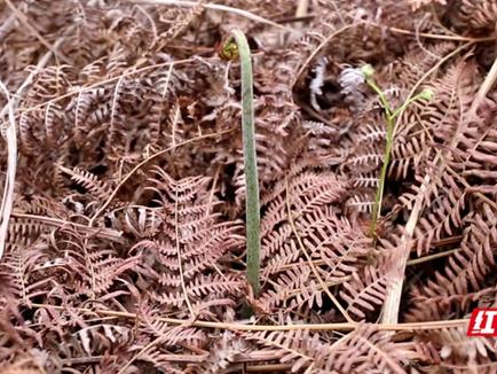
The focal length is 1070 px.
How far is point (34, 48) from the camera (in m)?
1.024
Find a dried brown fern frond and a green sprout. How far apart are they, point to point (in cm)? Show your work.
Dried brown fern frond: at (187, 250), depth ≈ 80.3 cm
Green sprout: at (250, 162), depth ≈ 76.3 cm
Gap across the image ≈ 8.1 cm
Depth gap = 80.3 - 76.3 = 4.0 cm
Distance = √(gap across the image² + depth gap²) = √(8.1² + 4.0²) = 9.0 cm
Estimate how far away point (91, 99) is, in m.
0.903
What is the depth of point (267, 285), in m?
0.815
